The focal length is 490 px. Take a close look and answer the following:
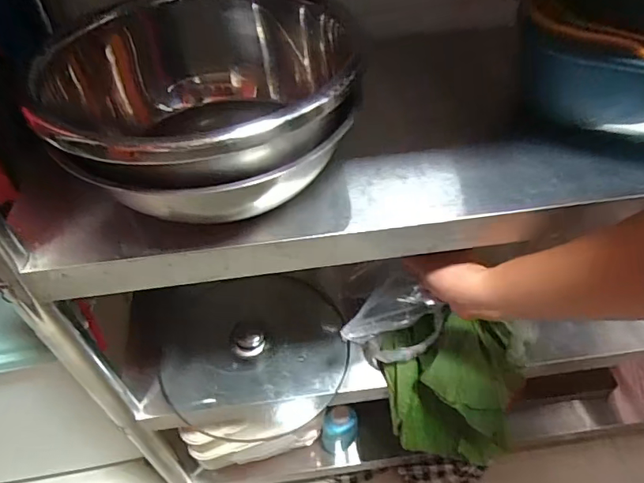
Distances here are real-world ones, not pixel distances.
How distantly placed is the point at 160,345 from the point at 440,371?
42.5cm

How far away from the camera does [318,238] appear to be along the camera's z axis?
0.41 metres

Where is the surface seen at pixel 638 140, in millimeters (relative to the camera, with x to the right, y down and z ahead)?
(300, -95, 474)

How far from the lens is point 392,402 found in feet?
2.00

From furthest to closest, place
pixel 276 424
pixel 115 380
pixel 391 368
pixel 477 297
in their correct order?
1. pixel 276 424
2. pixel 391 368
3. pixel 115 380
4. pixel 477 297

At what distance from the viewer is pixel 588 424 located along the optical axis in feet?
2.90

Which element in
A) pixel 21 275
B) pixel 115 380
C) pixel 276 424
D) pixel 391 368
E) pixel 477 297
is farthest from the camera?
pixel 276 424

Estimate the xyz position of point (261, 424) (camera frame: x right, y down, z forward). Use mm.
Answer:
(-92, 276, 712)

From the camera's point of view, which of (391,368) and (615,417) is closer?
(391,368)

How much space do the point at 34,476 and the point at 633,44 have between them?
1.10 metres

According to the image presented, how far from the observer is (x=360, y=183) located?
1.490 ft

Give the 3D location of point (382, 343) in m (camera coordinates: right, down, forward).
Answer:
(0.077, 0.133, 0.619)

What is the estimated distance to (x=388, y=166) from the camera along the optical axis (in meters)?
0.47

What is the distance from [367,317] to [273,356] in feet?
0.59

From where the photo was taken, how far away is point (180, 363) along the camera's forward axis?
638 millimetres

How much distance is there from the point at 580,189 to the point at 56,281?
46.2 cm

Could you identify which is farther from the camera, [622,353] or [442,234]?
[622,353]

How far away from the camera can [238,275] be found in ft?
1.41

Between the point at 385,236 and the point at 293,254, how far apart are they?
0.08 meters

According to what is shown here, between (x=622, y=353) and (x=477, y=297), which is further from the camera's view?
(x=622, y=353)

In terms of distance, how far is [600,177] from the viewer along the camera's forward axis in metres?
0.46

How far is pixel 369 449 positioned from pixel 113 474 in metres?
0.51

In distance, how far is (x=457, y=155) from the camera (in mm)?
475
